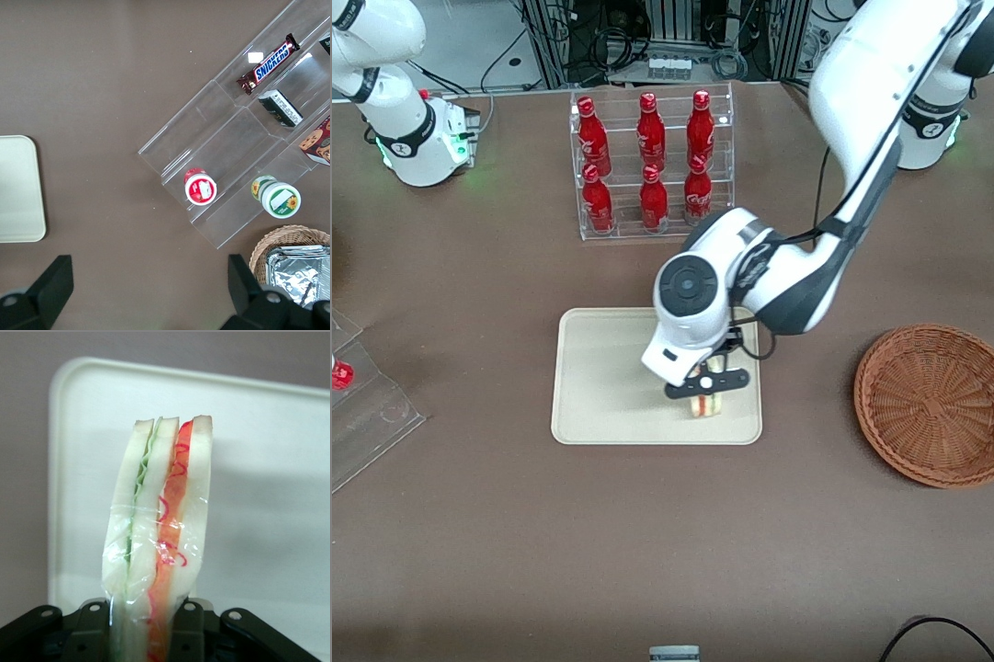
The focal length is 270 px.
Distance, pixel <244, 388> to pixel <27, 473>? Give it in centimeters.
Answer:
approximately 21cm
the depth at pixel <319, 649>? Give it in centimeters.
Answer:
approximately 27cm
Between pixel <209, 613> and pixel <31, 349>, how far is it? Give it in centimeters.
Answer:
approximately 25cm
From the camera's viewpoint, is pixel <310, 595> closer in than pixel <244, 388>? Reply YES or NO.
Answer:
NO
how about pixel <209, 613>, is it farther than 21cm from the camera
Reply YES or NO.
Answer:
NO
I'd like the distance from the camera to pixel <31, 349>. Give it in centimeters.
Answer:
approximately 23cm
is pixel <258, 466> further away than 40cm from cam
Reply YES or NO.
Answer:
NO
